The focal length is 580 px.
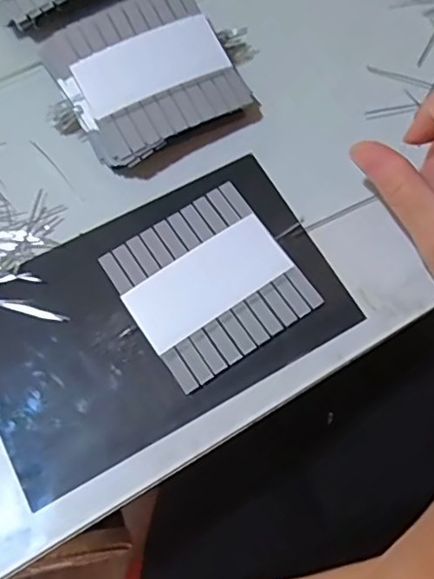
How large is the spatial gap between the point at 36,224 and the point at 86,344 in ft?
0.227

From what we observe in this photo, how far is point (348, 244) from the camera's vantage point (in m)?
0.316

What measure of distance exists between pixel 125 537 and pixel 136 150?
462mm

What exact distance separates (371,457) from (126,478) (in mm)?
231

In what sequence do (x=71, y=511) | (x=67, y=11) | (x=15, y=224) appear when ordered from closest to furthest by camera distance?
(x=71, y=511), (x=15, y=224), (x=67, y=11)

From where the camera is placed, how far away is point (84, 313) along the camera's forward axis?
0.901ft

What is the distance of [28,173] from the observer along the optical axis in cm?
30.2

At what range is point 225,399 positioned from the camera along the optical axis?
26.8 cm

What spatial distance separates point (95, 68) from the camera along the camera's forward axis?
0.962 feet

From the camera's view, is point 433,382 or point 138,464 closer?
point 138,464

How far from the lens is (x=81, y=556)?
595 mm

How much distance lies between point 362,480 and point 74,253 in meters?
0.277

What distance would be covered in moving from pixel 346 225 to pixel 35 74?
0.194 m

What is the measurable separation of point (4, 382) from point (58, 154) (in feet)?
0.401

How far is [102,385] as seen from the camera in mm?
266

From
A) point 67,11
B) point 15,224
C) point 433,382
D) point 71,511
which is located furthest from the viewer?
point 433,382

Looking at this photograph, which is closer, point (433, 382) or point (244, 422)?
point (244, 422)

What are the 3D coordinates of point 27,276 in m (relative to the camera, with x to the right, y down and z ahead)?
(-0.092, -0.006, 0.279)

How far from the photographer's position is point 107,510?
25.3 centimetres

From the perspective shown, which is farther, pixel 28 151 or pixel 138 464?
pixel 28 151

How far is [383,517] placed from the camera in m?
0.424

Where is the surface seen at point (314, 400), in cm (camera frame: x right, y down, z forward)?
(7.3, 8.3, 44.5)

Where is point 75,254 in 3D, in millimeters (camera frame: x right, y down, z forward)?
(-70, -17, 286)
